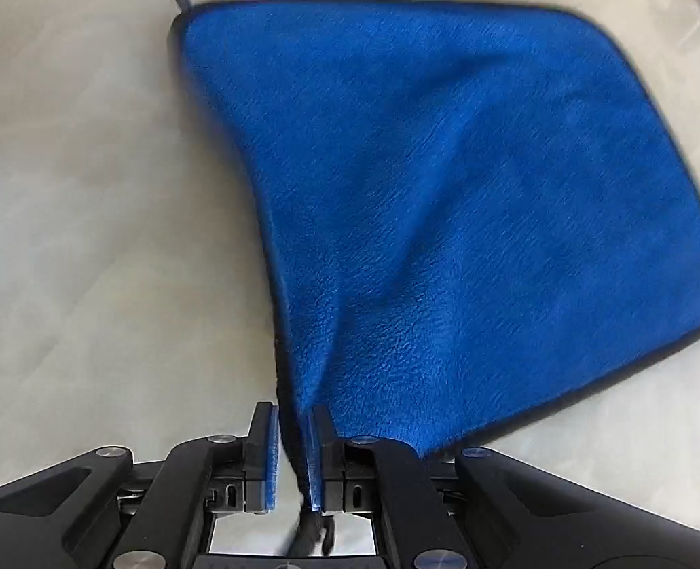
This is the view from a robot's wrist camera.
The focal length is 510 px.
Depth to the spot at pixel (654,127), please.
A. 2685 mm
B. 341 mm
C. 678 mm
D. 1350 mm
B
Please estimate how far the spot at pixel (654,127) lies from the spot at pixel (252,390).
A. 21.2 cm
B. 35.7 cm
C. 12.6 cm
B
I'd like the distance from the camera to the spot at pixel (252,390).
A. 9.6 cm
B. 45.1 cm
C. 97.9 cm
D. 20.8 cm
D
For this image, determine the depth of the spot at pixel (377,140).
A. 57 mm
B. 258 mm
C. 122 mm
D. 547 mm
B
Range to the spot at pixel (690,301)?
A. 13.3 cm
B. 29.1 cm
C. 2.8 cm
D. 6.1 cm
B
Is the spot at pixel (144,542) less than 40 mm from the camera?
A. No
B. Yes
A
